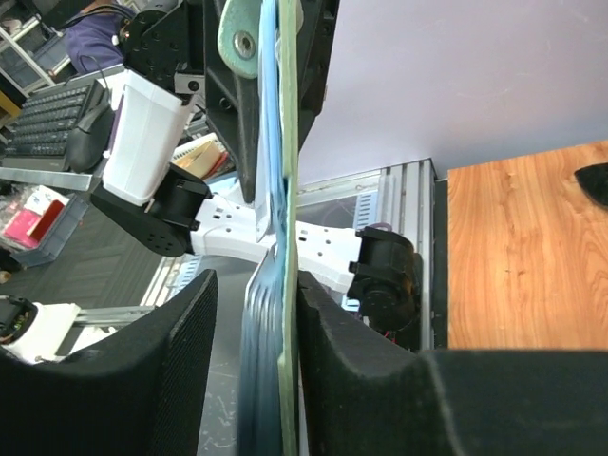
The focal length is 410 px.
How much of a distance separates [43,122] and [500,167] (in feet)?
2.43

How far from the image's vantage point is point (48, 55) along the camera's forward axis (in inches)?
143.86

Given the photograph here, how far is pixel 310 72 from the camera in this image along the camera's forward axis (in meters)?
0.19

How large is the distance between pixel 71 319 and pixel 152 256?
5.338ft

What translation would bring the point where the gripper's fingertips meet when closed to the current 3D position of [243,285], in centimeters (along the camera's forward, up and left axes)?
(59.5, -8.6, 9.4)

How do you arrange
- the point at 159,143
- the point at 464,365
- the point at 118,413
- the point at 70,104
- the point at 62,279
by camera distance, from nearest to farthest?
1. the point at 464,365
2. the point at 118,413
3. the point at 159,143
4. the point at 70,104
5. the point at 62,279

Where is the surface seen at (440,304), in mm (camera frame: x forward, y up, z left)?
(563, -103, -182)

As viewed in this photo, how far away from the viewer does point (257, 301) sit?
0.12 metres

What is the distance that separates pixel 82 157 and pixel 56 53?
4.15 metres

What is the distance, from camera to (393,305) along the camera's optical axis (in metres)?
0.47

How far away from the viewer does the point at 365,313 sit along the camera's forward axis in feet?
1.63

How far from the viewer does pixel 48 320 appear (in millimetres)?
829

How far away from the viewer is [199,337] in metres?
0.11

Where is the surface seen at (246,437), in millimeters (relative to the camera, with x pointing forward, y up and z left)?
(113, -59, 16)

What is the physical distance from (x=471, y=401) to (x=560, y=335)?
524 millimetres

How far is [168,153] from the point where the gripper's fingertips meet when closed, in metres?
0.28

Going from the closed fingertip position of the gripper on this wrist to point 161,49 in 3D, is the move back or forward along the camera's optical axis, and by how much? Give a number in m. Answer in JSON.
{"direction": "forward", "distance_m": 0.132}

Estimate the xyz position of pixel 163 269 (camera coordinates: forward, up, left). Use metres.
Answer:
(0.891, -0.092, 0.313)

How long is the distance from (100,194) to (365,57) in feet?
1.40

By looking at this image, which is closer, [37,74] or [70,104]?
[70,104]

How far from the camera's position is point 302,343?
0.12 m

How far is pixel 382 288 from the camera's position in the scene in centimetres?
45.6

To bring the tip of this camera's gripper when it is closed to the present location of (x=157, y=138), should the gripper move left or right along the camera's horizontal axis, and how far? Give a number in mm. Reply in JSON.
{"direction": "left", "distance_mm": 117}

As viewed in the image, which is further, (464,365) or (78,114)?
(78,114)

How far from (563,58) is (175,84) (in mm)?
527

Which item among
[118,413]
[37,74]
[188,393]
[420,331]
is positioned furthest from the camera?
[37,74]

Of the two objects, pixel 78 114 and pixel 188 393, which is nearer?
pixel 188 393
